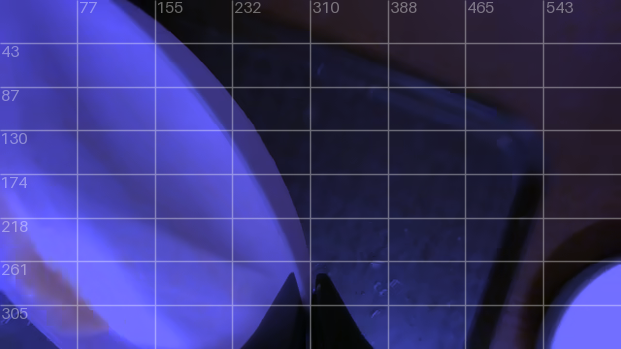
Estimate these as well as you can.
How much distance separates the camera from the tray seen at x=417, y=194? 25.5 centimetres
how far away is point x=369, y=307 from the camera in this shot 25.2 centimetres
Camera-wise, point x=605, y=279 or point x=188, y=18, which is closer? point x=188, y=18
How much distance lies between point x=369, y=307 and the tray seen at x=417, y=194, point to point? 10.0 centimetres
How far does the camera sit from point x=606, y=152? 27.7 centimetres
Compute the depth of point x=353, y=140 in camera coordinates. 24.8 centimetres
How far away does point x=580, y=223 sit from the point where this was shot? 27.6 centimetres
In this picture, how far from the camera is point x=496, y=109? 26.2 centimetres
